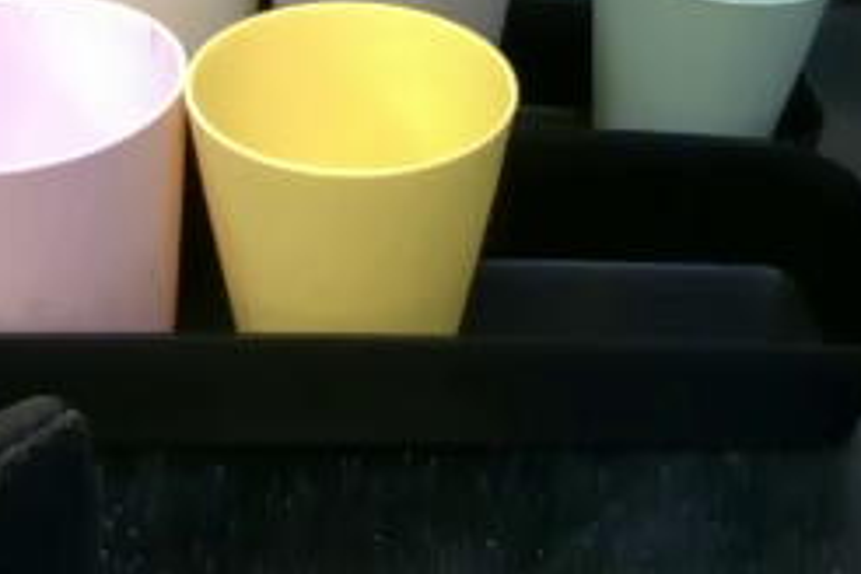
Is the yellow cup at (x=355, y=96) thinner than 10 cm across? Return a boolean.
True
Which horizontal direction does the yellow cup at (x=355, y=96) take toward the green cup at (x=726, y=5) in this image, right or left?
right
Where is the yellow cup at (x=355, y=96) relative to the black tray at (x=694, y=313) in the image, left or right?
left
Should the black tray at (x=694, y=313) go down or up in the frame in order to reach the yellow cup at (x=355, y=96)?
up
